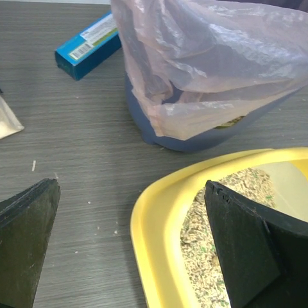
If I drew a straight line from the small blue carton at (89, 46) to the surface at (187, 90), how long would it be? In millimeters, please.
301 millimeters
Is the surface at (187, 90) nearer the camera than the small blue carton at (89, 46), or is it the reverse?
the surface at (187, 90)
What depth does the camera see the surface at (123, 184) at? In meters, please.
0.399 meters
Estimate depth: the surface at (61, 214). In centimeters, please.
36.4 centimeters
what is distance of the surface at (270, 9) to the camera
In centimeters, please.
18.2 centimeters
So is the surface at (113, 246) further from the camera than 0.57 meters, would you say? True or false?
false
